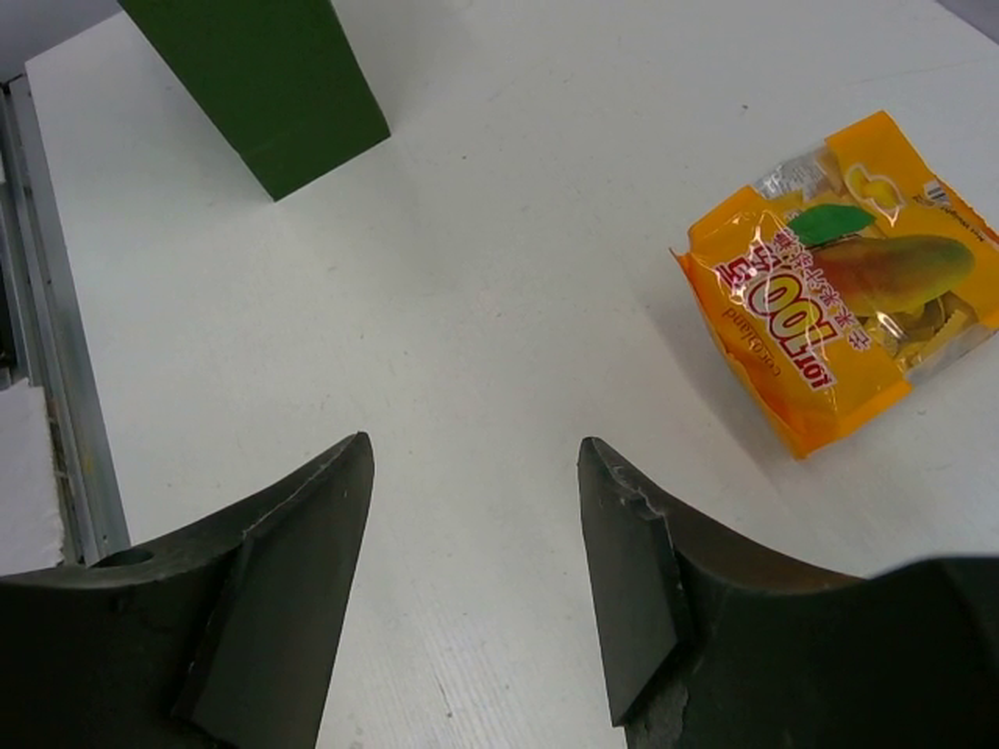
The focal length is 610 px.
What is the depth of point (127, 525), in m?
0.415
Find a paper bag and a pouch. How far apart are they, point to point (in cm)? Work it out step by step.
Paper bag: pixel (266, 88), depth ~ 42.5 cm
Pouch: pixel (835, 320), depth ~ 29.4 cm
Offset in the image plane ~ 37.1 cm
Depth offset = 42.5 - 29.4 = 13.1 cm
Total distance = sqrt(offset in the image plane**2 + depth offset**2) = sqrt(37.1**2 + 13.1**2) = 39.3 cm
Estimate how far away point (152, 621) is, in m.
0.057
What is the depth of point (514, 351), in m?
0.410
